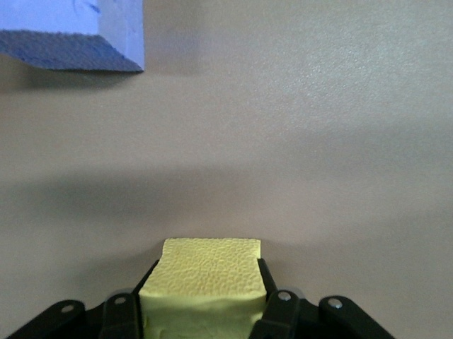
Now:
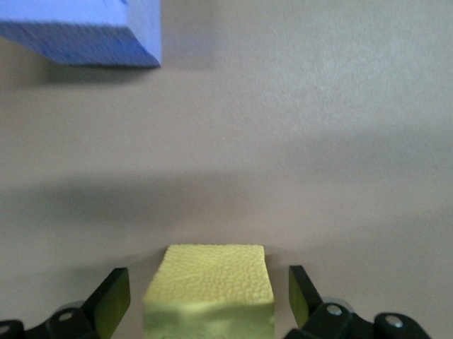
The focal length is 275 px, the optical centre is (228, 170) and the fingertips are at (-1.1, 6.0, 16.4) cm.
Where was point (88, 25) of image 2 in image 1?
[58, 34]
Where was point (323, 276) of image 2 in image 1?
[321, 273]
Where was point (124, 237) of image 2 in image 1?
[123, 232]
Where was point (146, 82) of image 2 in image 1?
[129, 87]
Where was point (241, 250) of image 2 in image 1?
[236, 243]
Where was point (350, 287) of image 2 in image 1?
[348, 284]
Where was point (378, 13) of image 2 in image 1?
[365, 17]
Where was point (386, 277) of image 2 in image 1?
[383, 275]
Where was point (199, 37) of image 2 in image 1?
[183, 41]
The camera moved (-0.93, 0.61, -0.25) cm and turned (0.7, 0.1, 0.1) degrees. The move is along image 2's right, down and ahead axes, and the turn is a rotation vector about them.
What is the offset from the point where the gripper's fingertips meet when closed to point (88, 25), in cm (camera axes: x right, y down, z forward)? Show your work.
Match in image 1: (58, 34)
Lens distortion: small
With the camera's turn undone = (58, 34) rotated by (-0.7, -0.1, -0.1) degrees = (58, 38)
Parallax in x = 58 - 88 = -30 px
Pixels from centre = 58 - 228 = -170 px
Depth = (focal length × move right - pixels from centre × move ahead) / parallax = (275 × (-0.93) - (-170) × (-0.25)) / (-30) = (-255.75 - 42.5) / (-30) = -298.25 / (-30) = 9.9 cm
Right of the camera = (x - centre x) × depth / focal length = (88 - 228) × 9.9 / 275 = -5.0 cm
Down from the camera = (y - centre y) × depth / focal length = (25 - 170) × 9.9 / 275 = -5.2 cm
From the fingertips = (right, down, depth) - fingertips = (-5.0, -5.2, 9.9) - (-1.1, 6.0, 16.4) = (-3.9, -11.2, -6.5) cm
Would the fingertips close on that exact spot? no
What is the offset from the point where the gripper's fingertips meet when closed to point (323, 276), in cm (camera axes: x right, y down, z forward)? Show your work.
Match in image 1: (321, 273)
Lens distortion: small
With the camera's turn undone = (321, 273) rotated by (-0.7, -0.1, -0.1) degrees = (321, 277)
Parallax in x = 321 - 323 = -2 px, too small to triangulate
Estimated depth ≈ 17.3 cm
Right of the camera = (x - centre x) × depth / focal length = (323 - 228) × 17.3 / 275 = 6.0 cm
Down from the camera = (y - centre y) × depth / focal length = (276 - 170) × 17.3 / 275 = 6.7 cm
From the fingertips = (right, down, depth) - fingertips = (6.0, 6.7, 17.3) - (-1.1, 6.0, 16.4) = (7.1, 0.7, 0.9) cm
Would the fingertips close on that exact spot? no
